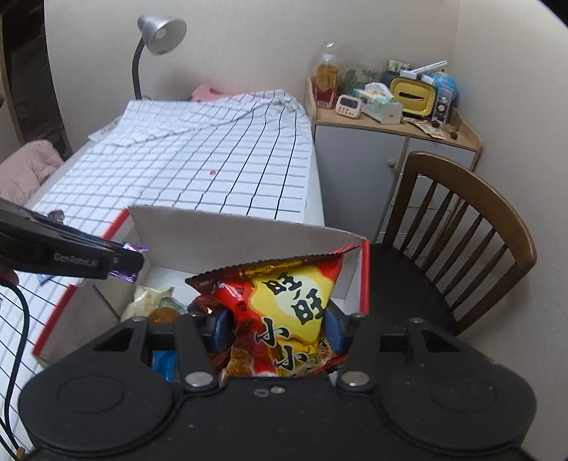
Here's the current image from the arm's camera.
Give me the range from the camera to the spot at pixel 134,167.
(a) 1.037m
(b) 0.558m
(b) 0.558m

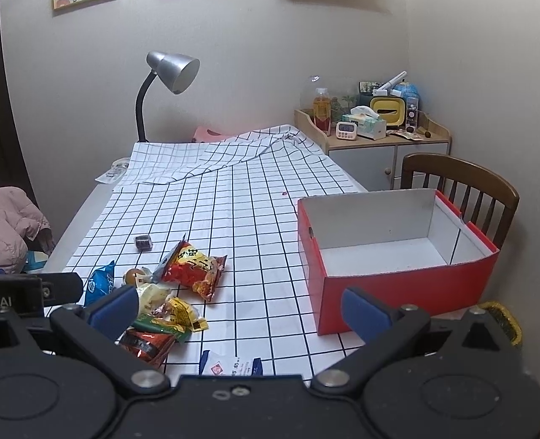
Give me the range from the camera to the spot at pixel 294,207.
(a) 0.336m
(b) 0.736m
(b) 0.736m

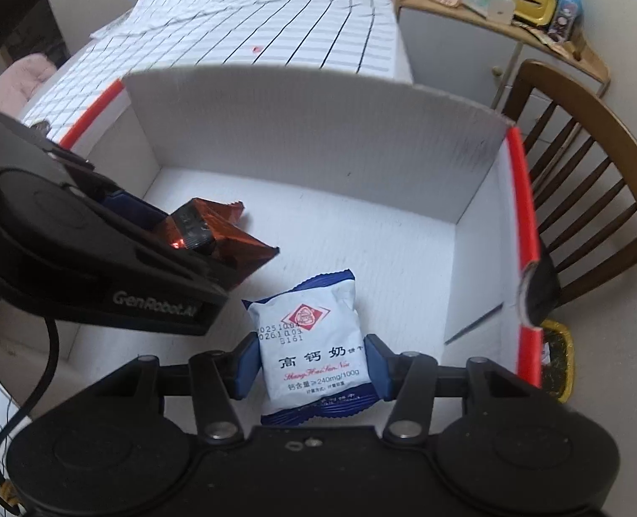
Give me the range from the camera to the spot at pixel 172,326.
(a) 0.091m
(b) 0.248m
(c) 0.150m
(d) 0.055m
(a) 0.091m

